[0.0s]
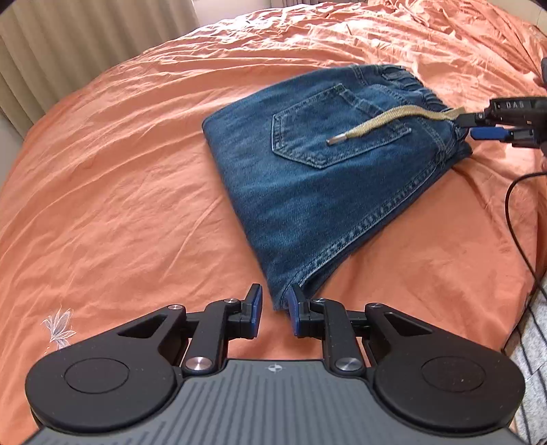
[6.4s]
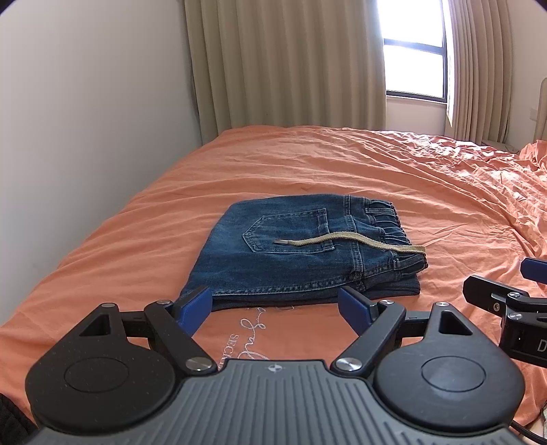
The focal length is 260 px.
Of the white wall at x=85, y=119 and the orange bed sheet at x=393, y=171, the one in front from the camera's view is the orange bed sheet.
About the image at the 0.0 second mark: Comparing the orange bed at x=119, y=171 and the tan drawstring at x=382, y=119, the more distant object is the orange bed.
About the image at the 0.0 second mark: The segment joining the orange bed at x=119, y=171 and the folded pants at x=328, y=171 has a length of 32.0cm.
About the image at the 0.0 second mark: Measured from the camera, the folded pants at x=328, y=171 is 24.8cm away.
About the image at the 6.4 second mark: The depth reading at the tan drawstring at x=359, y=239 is 35.0cm.
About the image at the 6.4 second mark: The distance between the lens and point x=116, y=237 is 46.6cm.
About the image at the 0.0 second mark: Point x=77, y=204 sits 32.8cm from the camera.
